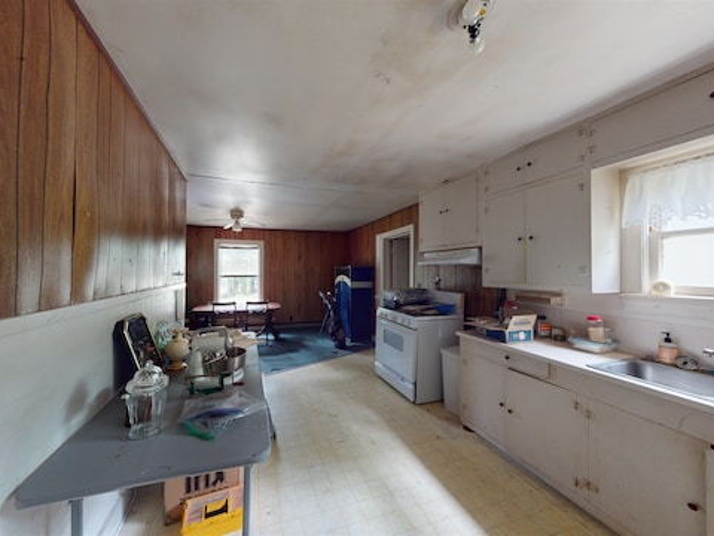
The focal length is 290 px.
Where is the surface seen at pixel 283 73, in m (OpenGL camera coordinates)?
(-0.40, 1.00, -1.44)

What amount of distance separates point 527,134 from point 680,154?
2.67 ft

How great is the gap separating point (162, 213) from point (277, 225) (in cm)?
410

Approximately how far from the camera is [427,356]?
328cm

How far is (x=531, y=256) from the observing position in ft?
8.48

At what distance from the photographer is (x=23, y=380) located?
752mm

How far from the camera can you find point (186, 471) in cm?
89

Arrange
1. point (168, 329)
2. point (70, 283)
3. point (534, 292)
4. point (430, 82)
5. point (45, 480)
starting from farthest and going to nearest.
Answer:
1. point (534, 292)
2. point (168, 329)
3. point (430, 82)
4. point (70, 283)
5. point (45, 480)

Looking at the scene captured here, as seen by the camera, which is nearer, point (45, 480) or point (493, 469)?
point (45, 480)

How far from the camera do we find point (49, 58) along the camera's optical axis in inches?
33.2

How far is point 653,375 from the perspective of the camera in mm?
2053

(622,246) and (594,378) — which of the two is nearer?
(594,378)

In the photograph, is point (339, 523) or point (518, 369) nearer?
point (339, 523)

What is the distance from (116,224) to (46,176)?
1.75 ft

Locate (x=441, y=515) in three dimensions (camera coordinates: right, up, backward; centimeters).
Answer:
(46, -147, -180)

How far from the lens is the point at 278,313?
6710 mm

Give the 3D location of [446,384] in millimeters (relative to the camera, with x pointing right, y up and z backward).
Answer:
(861, -1197, -3116)

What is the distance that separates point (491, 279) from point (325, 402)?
212 centimetres

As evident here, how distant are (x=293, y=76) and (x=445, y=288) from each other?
120 inches

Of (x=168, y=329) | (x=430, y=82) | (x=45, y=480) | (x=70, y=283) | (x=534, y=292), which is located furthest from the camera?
(x=534, y=292)

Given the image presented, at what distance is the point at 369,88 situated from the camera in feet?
5.36

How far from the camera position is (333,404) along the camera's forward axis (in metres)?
3.08

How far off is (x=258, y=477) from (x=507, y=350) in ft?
6.70
